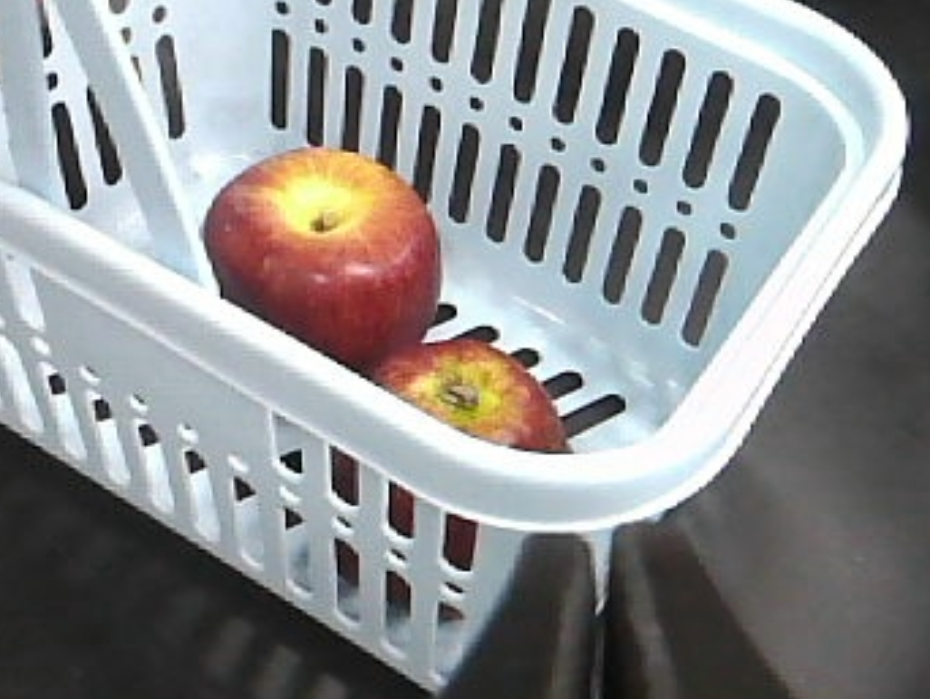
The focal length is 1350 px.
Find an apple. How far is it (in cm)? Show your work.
Pixel: (322, 243)
Opposite edges: (224, 186), (437, 305)
Apparent size = √((437 - 224)² + (305 - 186)²) = 244 px
Real size ≈ 7.5 cm
Distance = focal length × real size / apparent size = 1350 × 7.5 / 244 = 41.5 cm
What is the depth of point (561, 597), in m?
0.101
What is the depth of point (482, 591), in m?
0.319
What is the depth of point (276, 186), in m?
0.419
